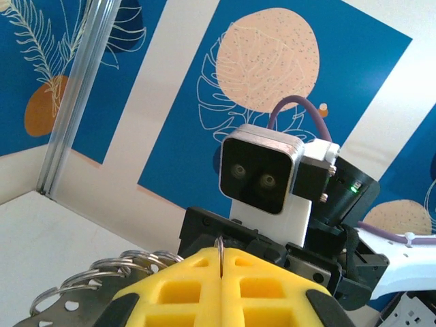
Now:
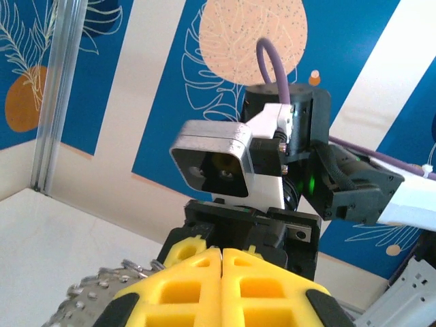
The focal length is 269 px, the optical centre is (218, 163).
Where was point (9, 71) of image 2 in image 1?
[34, 79]
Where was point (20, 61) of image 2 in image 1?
[45, 71]
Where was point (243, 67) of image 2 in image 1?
[255, 94]
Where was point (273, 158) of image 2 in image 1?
moved
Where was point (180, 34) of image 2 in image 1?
[199, 58]
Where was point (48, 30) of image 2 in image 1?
[74, 44]
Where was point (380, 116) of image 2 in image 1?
[382, 152]
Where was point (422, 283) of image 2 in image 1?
[415, 320]
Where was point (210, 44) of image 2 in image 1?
[226, 70]
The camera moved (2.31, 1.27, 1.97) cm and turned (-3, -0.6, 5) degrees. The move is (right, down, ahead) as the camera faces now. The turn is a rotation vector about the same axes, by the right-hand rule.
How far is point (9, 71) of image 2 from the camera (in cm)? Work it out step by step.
In image 1: (34, 79)
Lens distortion: small
Corrected for the turn = (34, 79) rotated by (3, 0.6, -5) degrees = (28, 80)
Shift in x = 28 − 9 = 19 px
Pixels from centre = 28 − 218 = -190 px
Depth = (focal length × move right − pixels from centre × move ahead) / shift = (269 × 2.31 − (-190) × 1.97) / 19 = (621.39 − (-374.3)) / 19 = 995.69 / 19 = 52.4 cm
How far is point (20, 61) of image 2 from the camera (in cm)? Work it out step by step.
In image 1: (45, 71)
Lens distortion: small
Corrected for the turn = (45, 71) rotated by (3, 0.6, -5) degrees = (38, 71)
Shift in x = 38 − 20 = 18 px
Pixels from centre = 38 − 218 = -180 px
Depth = (focal length × move right − pixels from centre × move ahead) / shift = (269 × 2.31 − (-180) × 1.97) / 18 = (621.39 − (-354.6)) / 18 = 975.99 / 18 = 54.2 cm
